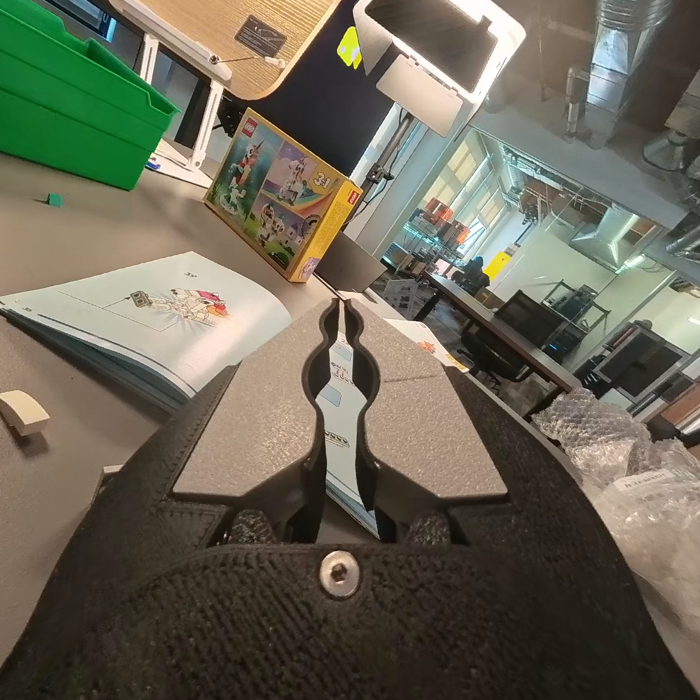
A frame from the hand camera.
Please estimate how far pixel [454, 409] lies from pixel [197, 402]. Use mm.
It comes to 62 millimetres.
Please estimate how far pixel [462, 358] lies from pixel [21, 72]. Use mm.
It comes to 3946 millimetres.
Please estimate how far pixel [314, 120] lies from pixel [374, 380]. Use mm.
It comes to 2134 millimetres.
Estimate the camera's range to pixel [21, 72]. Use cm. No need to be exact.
That's 25 centimetres.
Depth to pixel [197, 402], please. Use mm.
Its depth is about 85 millimetres.
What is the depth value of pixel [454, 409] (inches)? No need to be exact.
It's roughly 3 inches from the lens.
